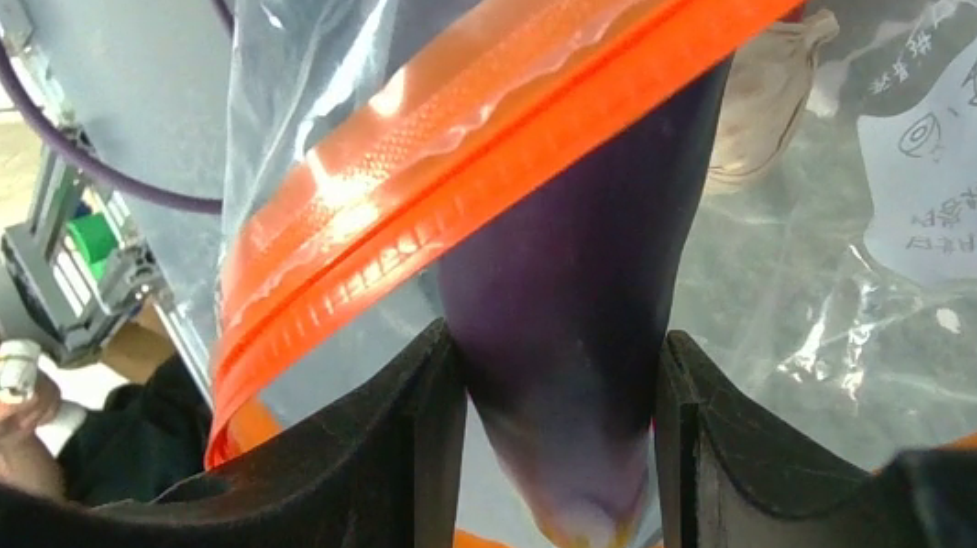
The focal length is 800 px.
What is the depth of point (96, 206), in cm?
76.9
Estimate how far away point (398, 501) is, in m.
0.088
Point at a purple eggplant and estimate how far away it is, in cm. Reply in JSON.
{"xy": [558, 279], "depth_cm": 10.9}
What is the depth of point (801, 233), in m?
0.263
